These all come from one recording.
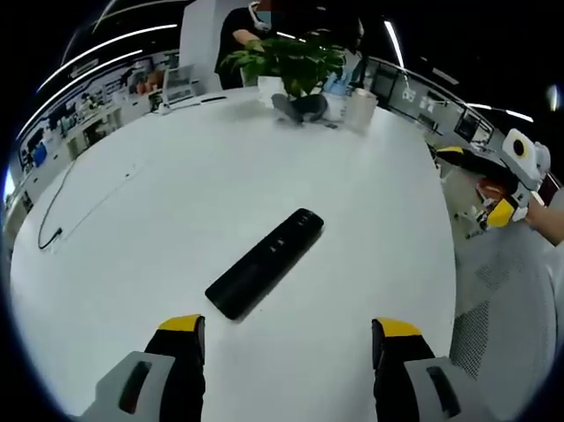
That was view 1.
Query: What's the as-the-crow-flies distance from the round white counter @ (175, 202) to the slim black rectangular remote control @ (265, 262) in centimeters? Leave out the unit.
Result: 16.6
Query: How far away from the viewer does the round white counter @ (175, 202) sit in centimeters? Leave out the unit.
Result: 24.0
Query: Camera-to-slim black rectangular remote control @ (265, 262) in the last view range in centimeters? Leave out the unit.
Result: 17.4
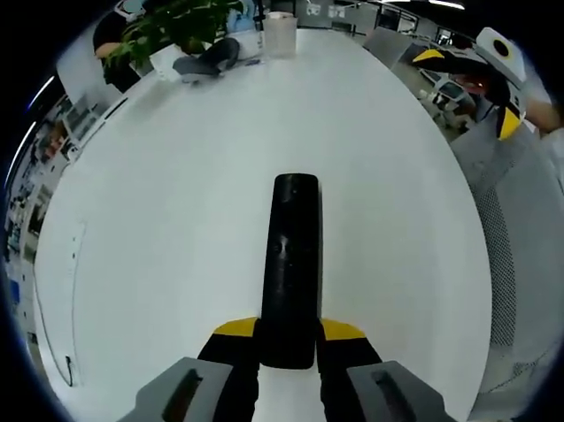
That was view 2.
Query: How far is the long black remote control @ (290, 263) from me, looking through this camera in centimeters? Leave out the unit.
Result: 11.6
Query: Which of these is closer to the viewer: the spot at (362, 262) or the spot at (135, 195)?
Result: spot at (362, 262)
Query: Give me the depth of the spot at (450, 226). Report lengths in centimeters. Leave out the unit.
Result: 14.2
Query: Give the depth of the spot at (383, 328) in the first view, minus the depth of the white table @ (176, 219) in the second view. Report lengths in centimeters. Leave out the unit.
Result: -9.2
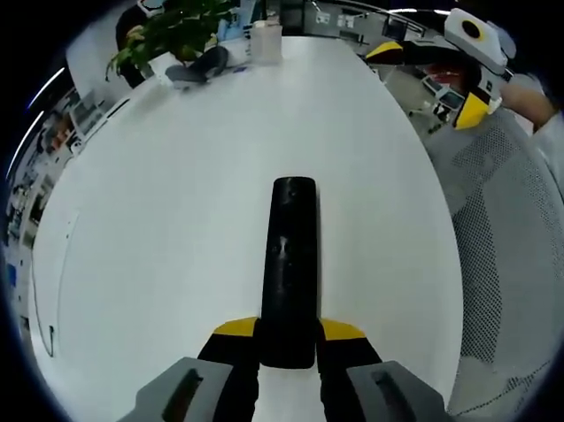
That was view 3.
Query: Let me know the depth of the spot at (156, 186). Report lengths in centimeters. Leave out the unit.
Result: 19.5
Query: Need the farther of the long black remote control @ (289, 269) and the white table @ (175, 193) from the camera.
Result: white table
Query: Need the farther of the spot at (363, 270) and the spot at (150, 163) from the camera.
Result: spot at (150, 163)
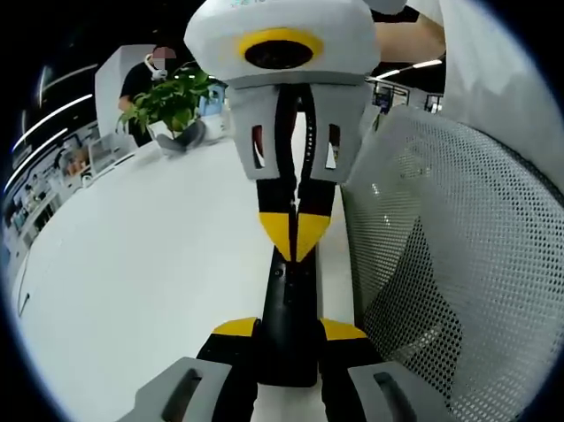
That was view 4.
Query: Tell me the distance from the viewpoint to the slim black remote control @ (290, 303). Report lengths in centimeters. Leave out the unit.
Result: 11.5
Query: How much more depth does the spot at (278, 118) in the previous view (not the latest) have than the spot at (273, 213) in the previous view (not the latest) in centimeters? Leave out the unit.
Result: 10.5
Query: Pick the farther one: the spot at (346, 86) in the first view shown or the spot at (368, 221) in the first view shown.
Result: spot at (346, 86) in the first view shown
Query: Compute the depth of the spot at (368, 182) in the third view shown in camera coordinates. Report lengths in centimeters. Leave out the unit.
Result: 17.9
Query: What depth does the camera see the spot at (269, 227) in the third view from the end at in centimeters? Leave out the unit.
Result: 13.4
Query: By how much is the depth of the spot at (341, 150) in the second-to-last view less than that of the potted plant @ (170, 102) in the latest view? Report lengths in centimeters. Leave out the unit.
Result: 25.3
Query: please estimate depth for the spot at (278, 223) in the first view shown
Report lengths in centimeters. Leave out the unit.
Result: 22.9
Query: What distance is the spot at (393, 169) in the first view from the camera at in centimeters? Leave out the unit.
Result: 37.6
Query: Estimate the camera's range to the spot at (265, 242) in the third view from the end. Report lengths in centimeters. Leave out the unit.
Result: 14.9
